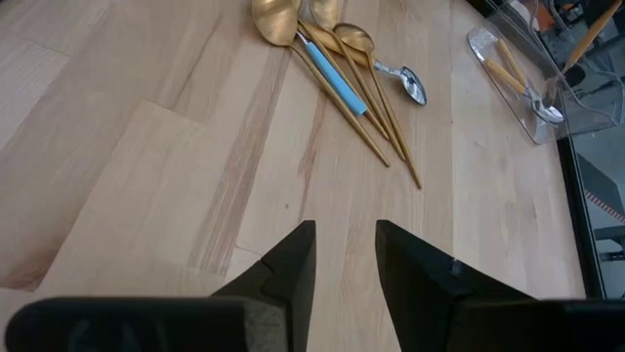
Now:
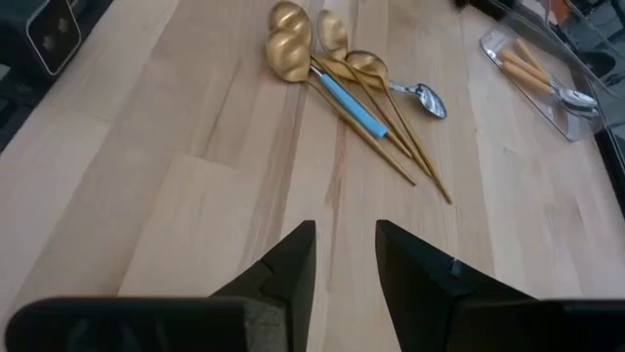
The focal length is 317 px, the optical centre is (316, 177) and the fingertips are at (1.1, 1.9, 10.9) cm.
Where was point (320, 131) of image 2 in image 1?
[300, 99]
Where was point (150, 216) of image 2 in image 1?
[106, 167]
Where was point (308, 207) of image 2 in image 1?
[279, 174]
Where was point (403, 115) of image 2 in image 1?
[385, 97]
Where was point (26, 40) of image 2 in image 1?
out of view
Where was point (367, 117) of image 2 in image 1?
[349, 93]
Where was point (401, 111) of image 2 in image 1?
[383, 92]
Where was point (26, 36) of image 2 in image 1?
out of view
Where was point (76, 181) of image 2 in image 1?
[21, 117]
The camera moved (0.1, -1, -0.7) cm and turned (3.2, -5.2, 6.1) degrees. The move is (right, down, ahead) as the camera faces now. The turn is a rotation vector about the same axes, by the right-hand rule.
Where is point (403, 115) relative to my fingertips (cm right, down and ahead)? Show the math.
Match in image 1: (385, 97)
Lens distortion: small
Without the rotation = (385, 97) rotated by (-3.2, 5.2, -6.1) degrees = (406, 106)
Shift in y = 106 - 115 = -9 px, too small to triangulate
Estimated depth ≈ 34.8 cm
Right of the camera = (x - centre x) · depth / focal length = (403 - 316) · 34.8 / 317 = 9.6 cm
Down from the camera = (y - centre y) · depth / focal length = (115 - 177) · 34.8 / 317 = -6.8 cm
Offset = (right, down, depth) - fingertips = (9.6, -6.8, 34.8) - (1.1, 1.9, 10.9) = (8.5, -8.7, 23.9) cm
Between the fingers? no
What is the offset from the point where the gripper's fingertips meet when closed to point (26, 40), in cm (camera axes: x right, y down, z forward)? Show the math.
Match in image 1: out of view, so can't triangulate
Estimated depth ≈ 18.2 cm
Right of the camera ≈ -16.9 cm
Down from the camera ≈ -8.0 cm
Offset = (right, down, depth) - fingertips = (-16.9, -8.0, 18.2) - (1.1, 1.9, 10.9) = (-18.0, -9.9, 7.3) cm
Between the fingers? no
